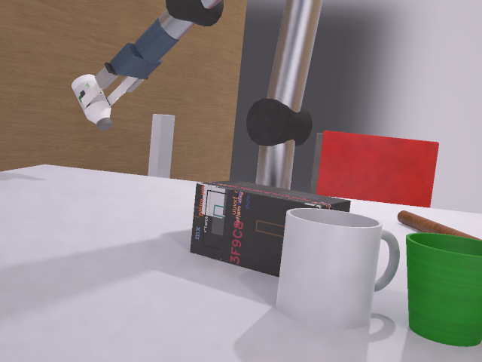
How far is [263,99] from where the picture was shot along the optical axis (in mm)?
837

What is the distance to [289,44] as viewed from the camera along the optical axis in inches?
32.33

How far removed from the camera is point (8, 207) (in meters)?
0.839

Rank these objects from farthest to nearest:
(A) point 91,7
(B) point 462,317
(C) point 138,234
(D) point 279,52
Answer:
(A) point 91,7 > (D) point 279,52 > (C) point 138,234 > (B) point 462,317

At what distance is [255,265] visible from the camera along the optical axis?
624 millimetres

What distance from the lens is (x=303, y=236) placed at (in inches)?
18.62

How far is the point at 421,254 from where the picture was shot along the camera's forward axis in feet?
1.515

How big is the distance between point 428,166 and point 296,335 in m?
1.756

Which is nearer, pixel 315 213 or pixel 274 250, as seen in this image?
pixel 315 213

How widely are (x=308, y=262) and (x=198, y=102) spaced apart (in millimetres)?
5025

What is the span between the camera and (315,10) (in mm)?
818

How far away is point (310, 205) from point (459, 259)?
0.584ft

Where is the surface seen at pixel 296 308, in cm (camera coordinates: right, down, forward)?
(4.8, 11.1, 48.0)

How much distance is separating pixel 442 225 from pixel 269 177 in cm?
31.0

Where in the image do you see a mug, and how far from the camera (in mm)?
(332,267), 464 mm

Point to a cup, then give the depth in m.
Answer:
(445, 288), 0.451 m

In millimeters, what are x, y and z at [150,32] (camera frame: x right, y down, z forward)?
(-170, -279, 1035)

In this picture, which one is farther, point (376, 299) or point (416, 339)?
point (376, 299)

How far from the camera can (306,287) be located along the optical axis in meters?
0.473
